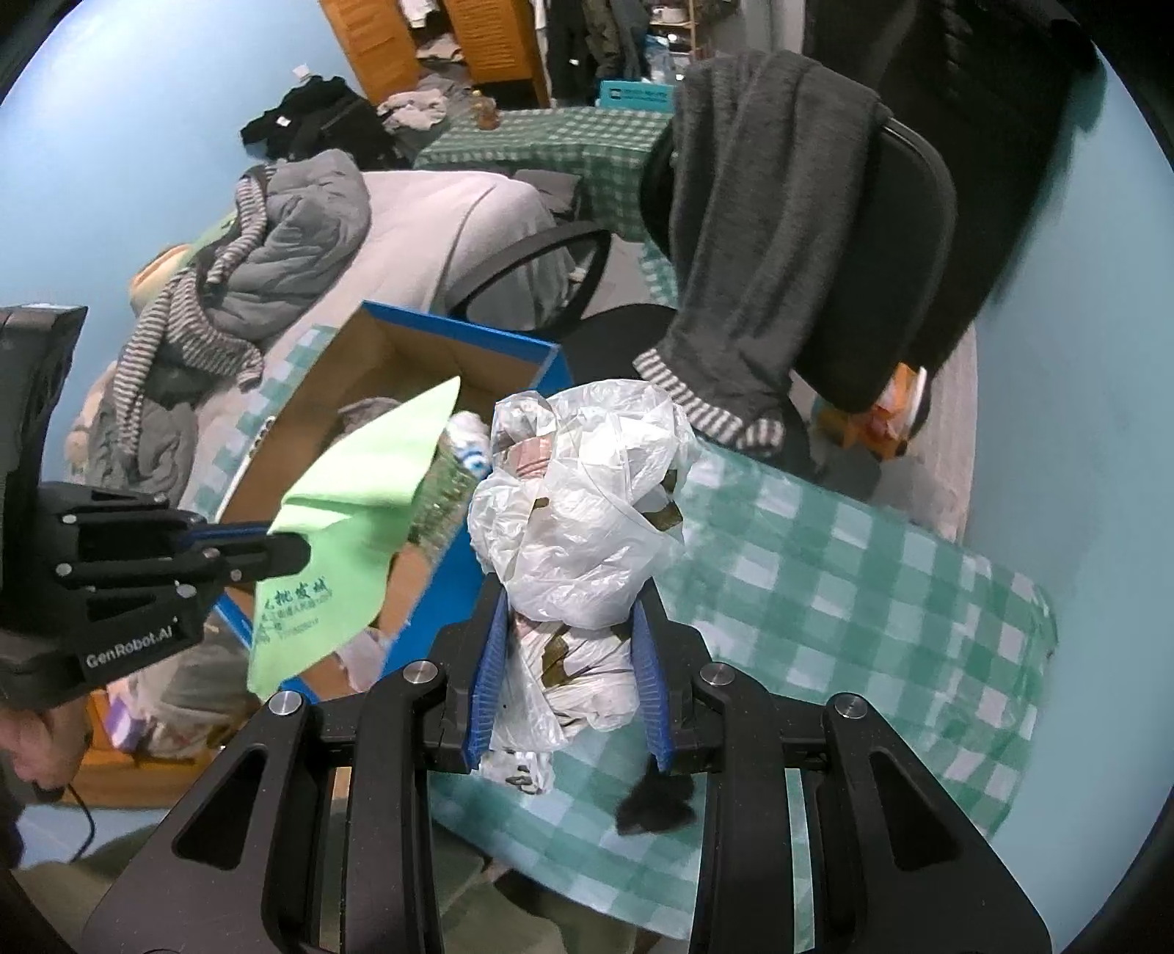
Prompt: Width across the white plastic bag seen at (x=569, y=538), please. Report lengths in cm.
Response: Probably around 5.5 centimeters.

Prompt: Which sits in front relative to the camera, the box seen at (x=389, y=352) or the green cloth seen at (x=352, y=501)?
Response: Pretty sure it's the green cloth.

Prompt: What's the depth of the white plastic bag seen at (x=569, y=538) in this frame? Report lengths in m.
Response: It's about 0.107 meters away.

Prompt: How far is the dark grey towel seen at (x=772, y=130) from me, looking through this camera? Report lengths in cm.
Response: Estimated at 36.5 centimeters.

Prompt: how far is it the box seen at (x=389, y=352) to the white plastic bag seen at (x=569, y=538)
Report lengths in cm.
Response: I get 40.8 centimeters.

